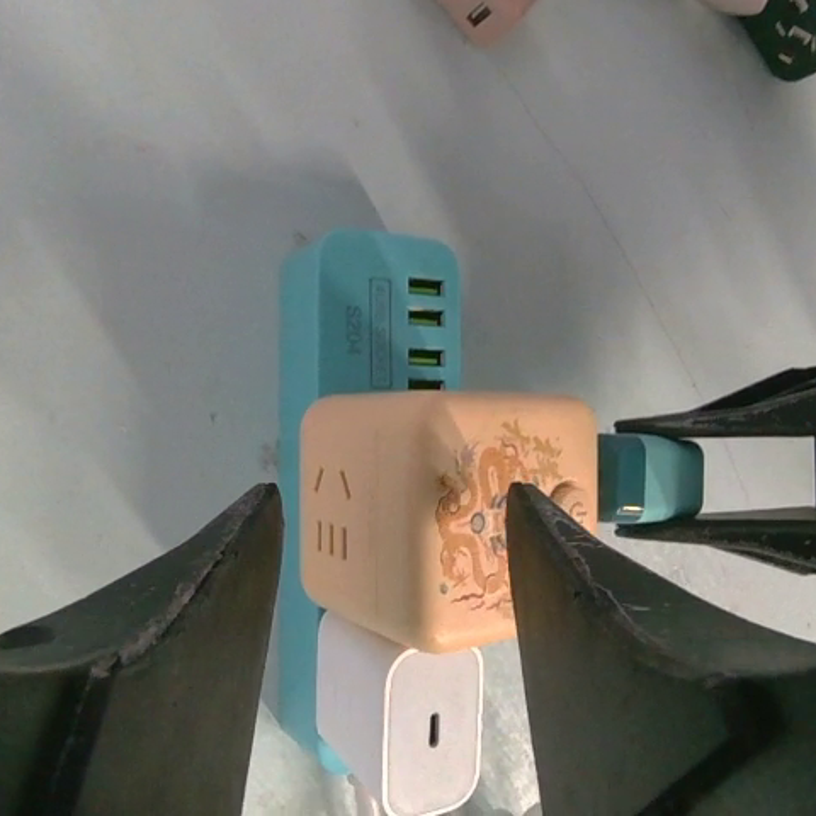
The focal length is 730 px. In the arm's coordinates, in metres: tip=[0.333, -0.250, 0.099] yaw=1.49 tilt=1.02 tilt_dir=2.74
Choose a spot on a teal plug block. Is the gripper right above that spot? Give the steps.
Teal plug block: at (651, 466)
Going straight down, the gripper lands at: (370, 493)
Error right in the picture: about 0.098 m
Error up in the picture: about 0.004 m
Picture right, in the arm's axes = (cos(yaw), sin(yaw)) = (cos(1.49), sin(1.49)) = (0.081, 0.997)
Picture up, in the arm's axes = (-sin(yaw), cos(yaw)) = (-0.997, 0.081)
Move = error right * picture right + error up * picture up = 0.098 * (0.081, 0.997) + 0.004 * (-0.997, 0.081) = (0.004, 0.098) m
Goal = tip + move = (0.333, -0.250) + (0.004, 0.098) = (0.337, -0.152) m
Distance to move = sqrt(0.004^2 + 0.098^2) = 0.098 m
Lined up (within 0.02 m)? 0.098 >= 0.02, so no
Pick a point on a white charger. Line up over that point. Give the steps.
White charger: at (396, 714)
Going straight down, the gripper lands at: (370, 493)
Error right in the picture: about 0.010 m
Error up in the picture: about -0.052 m
Picture right, in the arm's axes = (cos(yaw), sin(yaw)) = (cos(1.49), sin(1.49)) = (0.081, 0.997)
Picture up, in the arm's axes = (-sin(yaw), cos(yaw)) = (-0.997, 0.081)
Move = error right * picture right + error up * picture up = 0.010 * (0.081, 0.997) + (-0.052) * (-0.997, 0.081) = (0.053, 0.006) m
Goal = tip + move = (0.333, -0.250) + (0.053, 0.006) = (0.386, -0.244) m
Distance to move = sqrt(0.053^2 + 0.006^2) = 0.053 m
Lined up to begin with (within 0.02 m)? 0.053 >= 0.02, so no
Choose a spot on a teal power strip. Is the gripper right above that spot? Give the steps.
Teal power strip: at (366, 281)
Going straight down, the gripper lands at: (370, 493)
Error right in the picture: about 0.020 m
Error up in the picture: about 0.059 m
Picture right, in the arm's axes = (cos(yaw), sin(yaw)) = (cos(1.49), sin(1.49)) = (0.081, 0.997)
Picture up, in the arm's axes = (-sin(yaw), cos(yaw)) = (-0.997, 0.081)
Move = error right * picture right + error up * picture up = 0.020 * (0.081, 0.997) + 0.059 * (-0.997, 0.081) = (-0.057, 0.025) m
Goal = tip + move = (0.333, -0.250) + (-0.057, 0.025) = (0.276, -0.225) m
Distance to move = sqrt((-0.057)^2 + 0.025^2) = 0.062 m
Lined up (within 0.02 m)? 0.062 >= 0.02, so no
